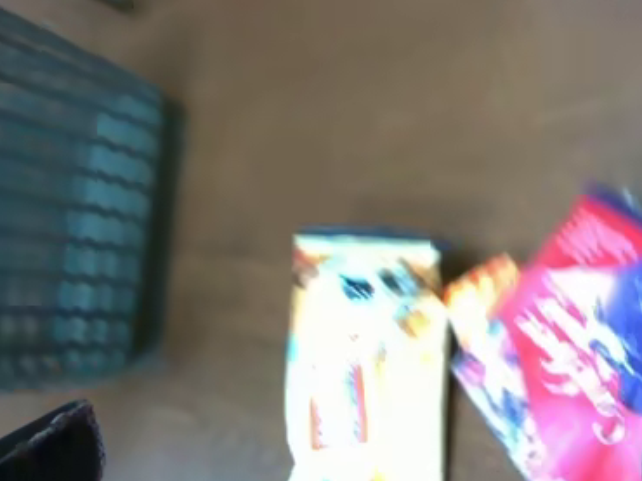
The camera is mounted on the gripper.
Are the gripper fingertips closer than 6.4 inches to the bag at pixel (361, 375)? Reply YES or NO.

NO

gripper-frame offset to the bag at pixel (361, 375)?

left: 0.3 inches; down: 6.9 inches; forward: 9.0 inches

